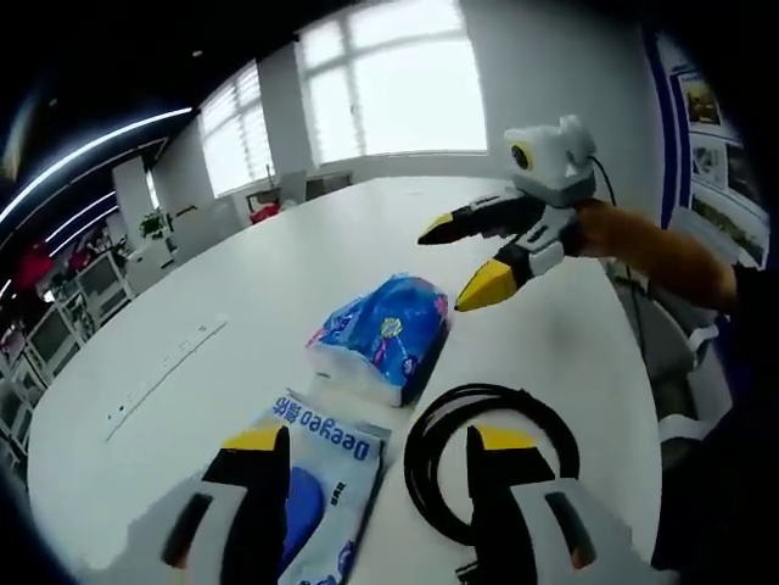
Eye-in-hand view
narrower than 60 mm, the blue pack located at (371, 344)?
No

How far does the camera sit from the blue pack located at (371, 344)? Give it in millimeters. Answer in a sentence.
The image puts the blue pack located at (371, 344) at a depth of 213 mm.

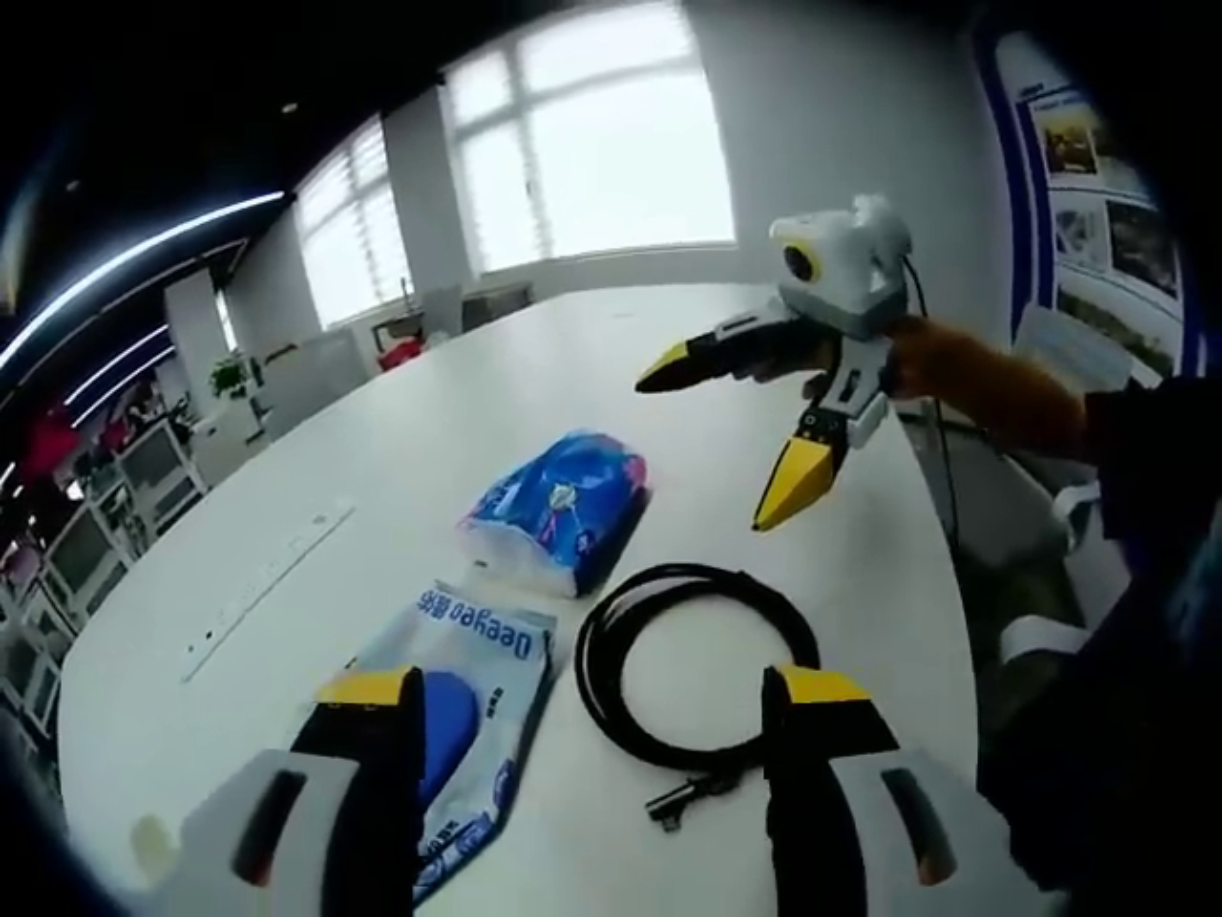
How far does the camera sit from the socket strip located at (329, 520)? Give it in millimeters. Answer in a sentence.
The image puts the socket strip located at (329, 520) at a depth of 386 mm.

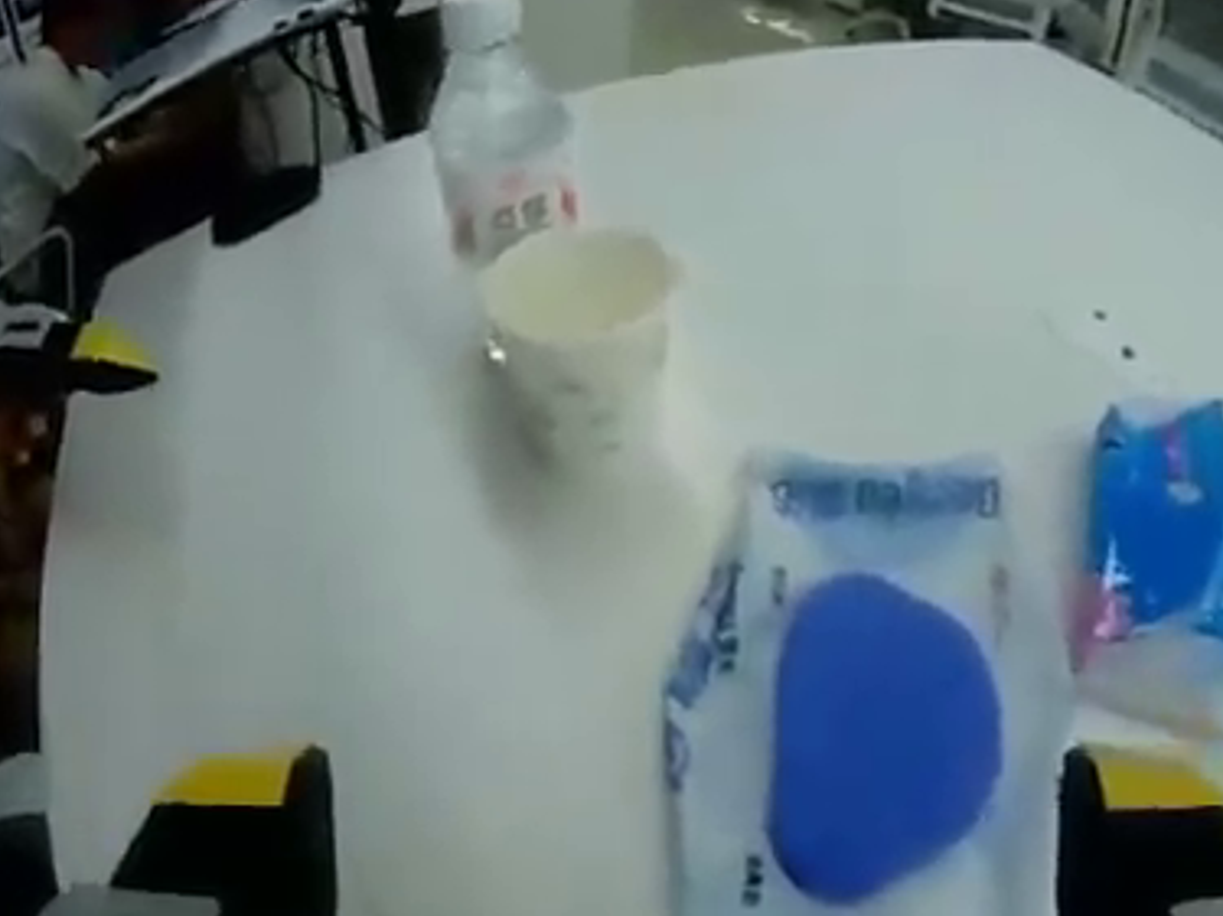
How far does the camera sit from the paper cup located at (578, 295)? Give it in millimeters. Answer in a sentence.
The image puts the paper cup located at (578, 295) at a depth of 240 mm.

